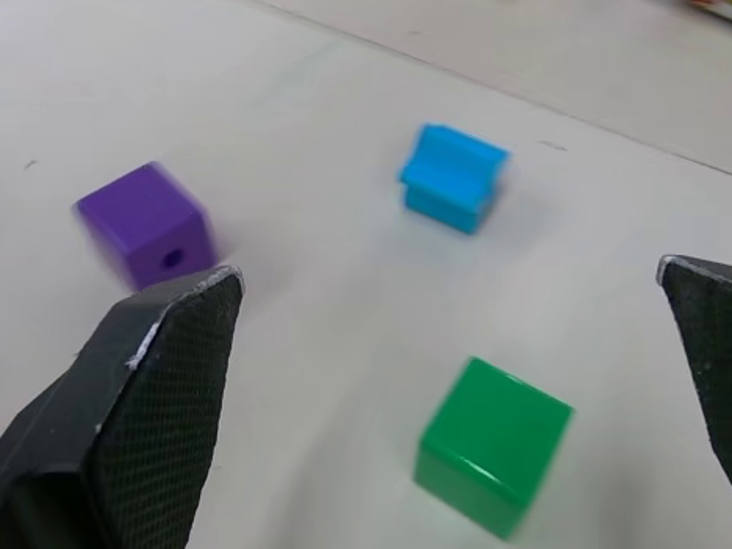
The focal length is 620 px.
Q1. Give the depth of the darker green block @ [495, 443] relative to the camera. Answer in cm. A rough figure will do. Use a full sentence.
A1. The camera is separated from the darker green block @ [495, 443] by 14 centimeters.

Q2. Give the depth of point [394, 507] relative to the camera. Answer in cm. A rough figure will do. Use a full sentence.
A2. The camera is separated from point [394, 507] by 16 centimeters.

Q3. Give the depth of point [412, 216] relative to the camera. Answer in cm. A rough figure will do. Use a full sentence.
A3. The camera is separated from point [412, 216] by 23 centimeters.

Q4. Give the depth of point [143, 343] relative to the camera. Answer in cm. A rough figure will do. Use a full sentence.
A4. The camera is separated from point [143, 343] by 7 centimeters.

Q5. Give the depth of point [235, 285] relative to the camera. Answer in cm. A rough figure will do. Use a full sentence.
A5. The camera is separated from point [235, 285] by 10 centimeters.

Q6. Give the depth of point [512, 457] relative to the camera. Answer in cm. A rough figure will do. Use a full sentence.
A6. The camera is separated from point [512, 457] by 14 centimeters.

